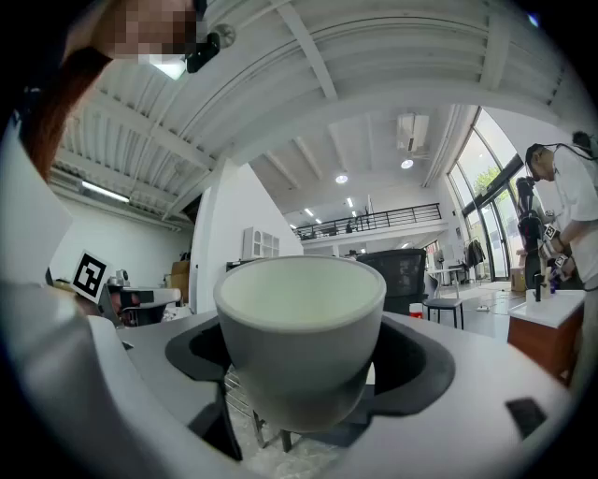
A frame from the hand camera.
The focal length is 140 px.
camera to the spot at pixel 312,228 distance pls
Approximately 820.8 centimeters
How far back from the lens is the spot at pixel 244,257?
Approximately 285.5 centimeters
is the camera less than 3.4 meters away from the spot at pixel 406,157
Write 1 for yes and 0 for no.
0
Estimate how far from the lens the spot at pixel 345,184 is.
Approximately 738.9 centimeters
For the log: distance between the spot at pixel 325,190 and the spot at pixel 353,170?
Approximately 189.1 centimeters
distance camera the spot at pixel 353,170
Approximately 692.7 centimeters
